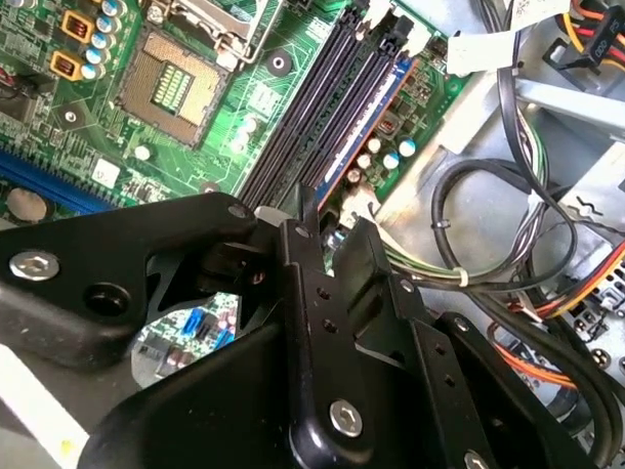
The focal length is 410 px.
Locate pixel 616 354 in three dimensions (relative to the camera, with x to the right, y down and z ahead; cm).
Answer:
(16.7, 6.6, 21.9)

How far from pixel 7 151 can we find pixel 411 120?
0.678 feet

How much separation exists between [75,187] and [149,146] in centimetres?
4.8

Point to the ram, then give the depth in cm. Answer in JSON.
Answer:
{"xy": [363, 128], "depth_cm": 17.4}

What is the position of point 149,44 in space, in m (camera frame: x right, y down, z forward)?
(-0.074, -0.086, 0.183)

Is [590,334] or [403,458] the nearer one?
[403,458]

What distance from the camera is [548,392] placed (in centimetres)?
22.7

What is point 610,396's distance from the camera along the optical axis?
0.167m

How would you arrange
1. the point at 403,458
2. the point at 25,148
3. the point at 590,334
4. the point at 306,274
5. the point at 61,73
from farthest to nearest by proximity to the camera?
the point at 590,334 → the point at 25,148 → the point at 61,73 → the point at 306,274 → the point at 403,458

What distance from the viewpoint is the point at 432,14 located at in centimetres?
18.6

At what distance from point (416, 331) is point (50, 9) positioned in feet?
0.671

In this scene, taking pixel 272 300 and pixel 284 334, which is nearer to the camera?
pixel 284 334

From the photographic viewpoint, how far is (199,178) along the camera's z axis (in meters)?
0.214

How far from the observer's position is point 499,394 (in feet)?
0.302

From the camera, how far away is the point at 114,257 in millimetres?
74

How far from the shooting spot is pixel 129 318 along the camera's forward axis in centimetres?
6.5

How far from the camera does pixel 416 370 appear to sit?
0.084 metres

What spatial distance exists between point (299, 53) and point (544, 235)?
173 mm
